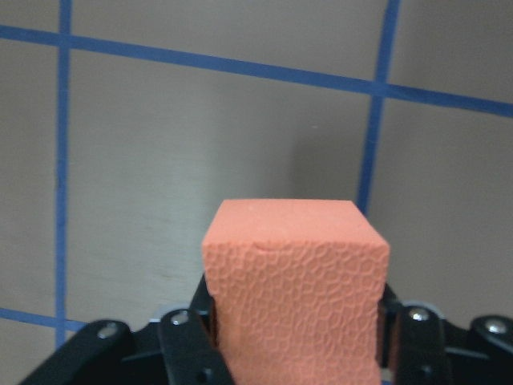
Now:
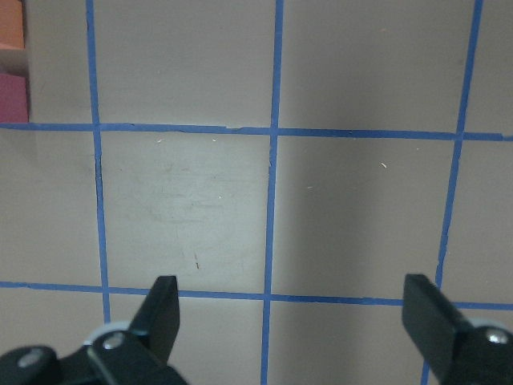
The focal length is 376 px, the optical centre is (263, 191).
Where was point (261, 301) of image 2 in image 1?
out of view
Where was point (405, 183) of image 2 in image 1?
out of view
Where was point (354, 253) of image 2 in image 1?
out of view
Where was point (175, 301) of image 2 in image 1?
on the gripper
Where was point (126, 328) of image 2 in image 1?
on the gripper
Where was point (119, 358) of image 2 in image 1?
on the gripper
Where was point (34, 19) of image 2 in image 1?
out of view
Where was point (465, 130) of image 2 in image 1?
out of view
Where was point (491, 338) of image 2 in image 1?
on the gripper
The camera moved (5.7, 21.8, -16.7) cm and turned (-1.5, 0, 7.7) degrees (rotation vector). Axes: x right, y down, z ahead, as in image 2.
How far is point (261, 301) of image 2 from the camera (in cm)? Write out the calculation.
In image 1: out of view, so can't triangulate
Depth by eye ≈ 54.8 cm
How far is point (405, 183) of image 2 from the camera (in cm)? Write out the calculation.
In image 1: out of view, so can't triangulate
Depth by eye ≈ 50.2 cm
